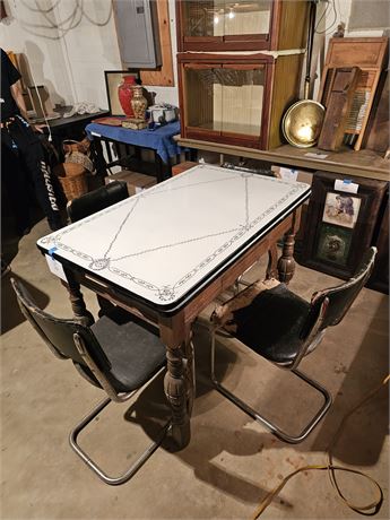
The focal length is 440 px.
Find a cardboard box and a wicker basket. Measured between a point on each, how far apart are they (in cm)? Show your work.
Cardboard box: pixel (132, 180), depth: about 333.3 cm
Wicker basket: pixel (72, 179), depth: about 343.2 cm
Offset in the image plane: about 48.6 cm
Depth offset = 343.2 - 333.3 = 9.9 cm
Straight-line distance = sqrt(offset in the image plane^2 + depth offset^2) = sqrt(48.6^2 + 9.9^2) = 49.6 cm
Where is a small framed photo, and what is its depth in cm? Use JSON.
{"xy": [339, 224], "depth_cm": 255.1}
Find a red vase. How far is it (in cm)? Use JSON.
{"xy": [127, 94], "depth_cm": 326.0}
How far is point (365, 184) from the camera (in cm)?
237.7
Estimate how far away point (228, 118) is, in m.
2.825
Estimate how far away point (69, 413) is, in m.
2.030
